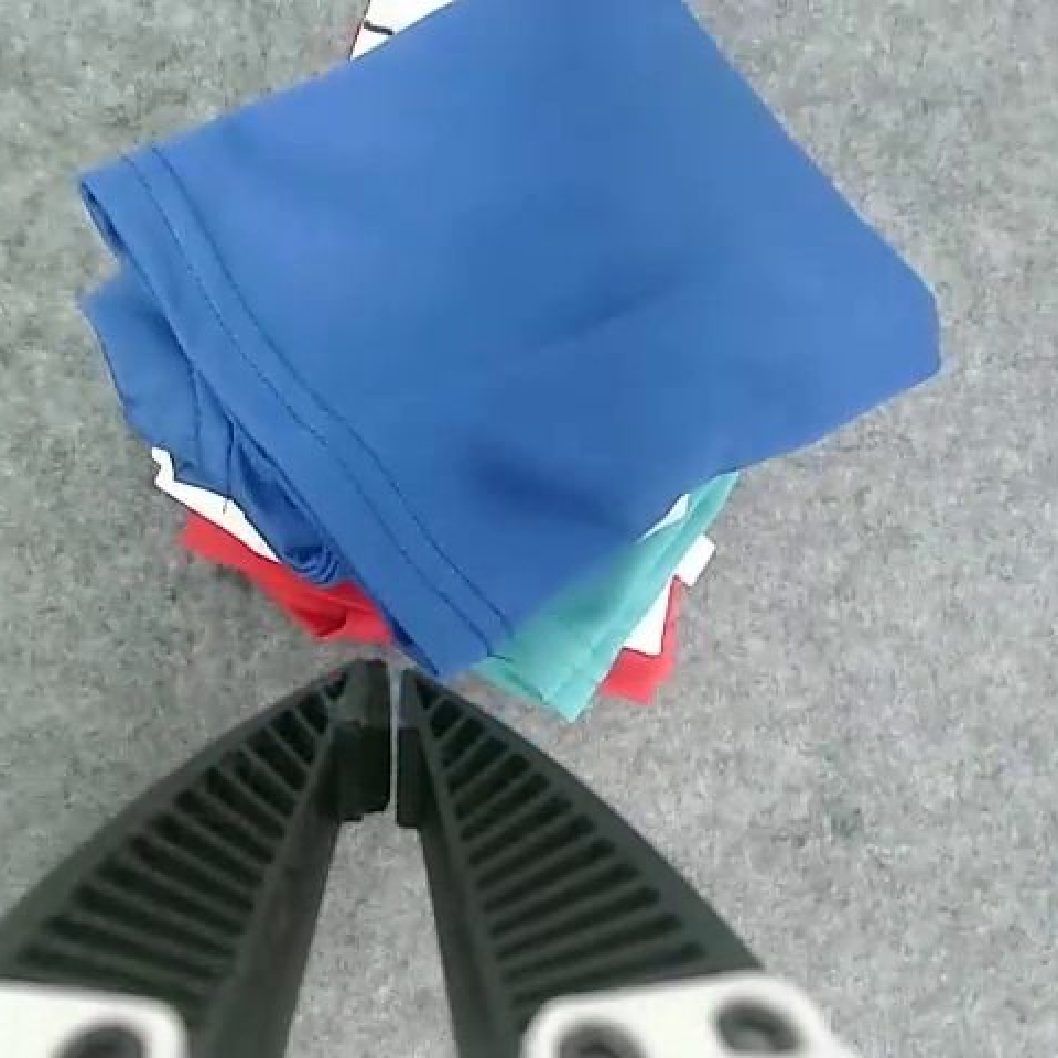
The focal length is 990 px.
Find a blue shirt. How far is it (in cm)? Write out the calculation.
Location: (501, 309)
Edge pixels: (187, 479), (767, 110)
Span in pixels = sqrt((767 - 187)^2 + (479 - 110)^2) = 687 px
True span ≈ 17.0 cm
Depth = focal length * true span / span in pixels = 990 * 17.0 / 687 = 24.5 cm
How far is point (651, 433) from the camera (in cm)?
22.7
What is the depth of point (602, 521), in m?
0.22
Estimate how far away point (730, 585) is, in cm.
33.3
